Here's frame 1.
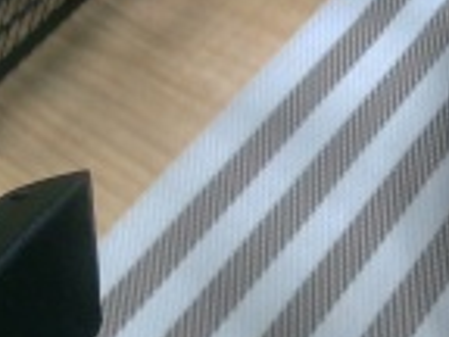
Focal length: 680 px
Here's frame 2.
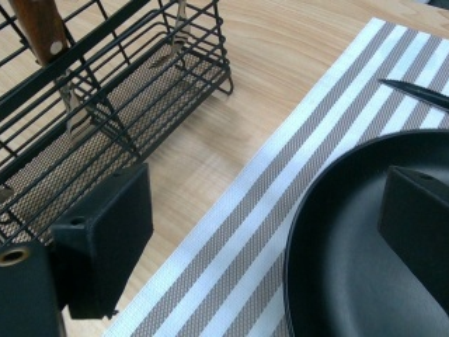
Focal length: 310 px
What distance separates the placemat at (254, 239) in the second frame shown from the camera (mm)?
It's roughly 210 millimetres from the lens.

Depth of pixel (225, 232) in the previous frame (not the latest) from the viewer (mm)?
Depth: 209 millimetres.

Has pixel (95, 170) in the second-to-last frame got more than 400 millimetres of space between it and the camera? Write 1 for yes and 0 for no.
0

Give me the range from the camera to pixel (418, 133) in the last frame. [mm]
Somewhere near 205 millimetres.

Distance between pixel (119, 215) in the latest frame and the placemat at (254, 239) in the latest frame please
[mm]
It comes to 147 millimetres.

